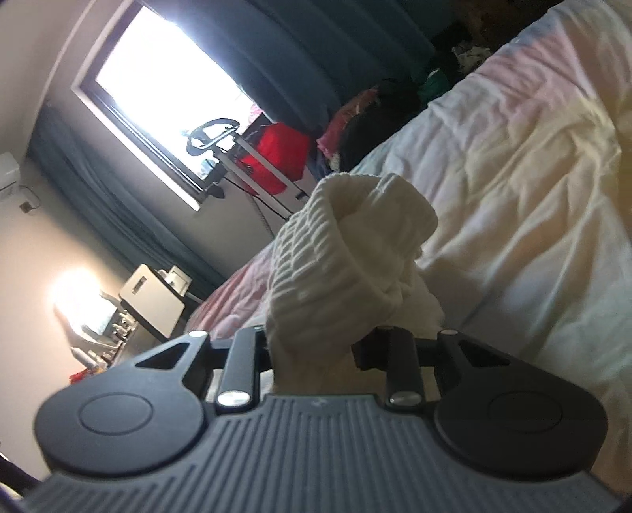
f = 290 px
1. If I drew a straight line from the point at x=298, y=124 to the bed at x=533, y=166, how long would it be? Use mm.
About 1363 mm.
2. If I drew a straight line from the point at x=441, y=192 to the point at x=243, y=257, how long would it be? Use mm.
About 1737 mm.
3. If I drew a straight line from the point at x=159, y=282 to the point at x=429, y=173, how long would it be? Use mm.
About 1543 mm.
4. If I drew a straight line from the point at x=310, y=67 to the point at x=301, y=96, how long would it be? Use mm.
About 166 mm.
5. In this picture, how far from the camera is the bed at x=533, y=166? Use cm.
It's about 24.4 cm away.
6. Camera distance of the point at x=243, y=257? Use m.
The depth is 1.936 m.
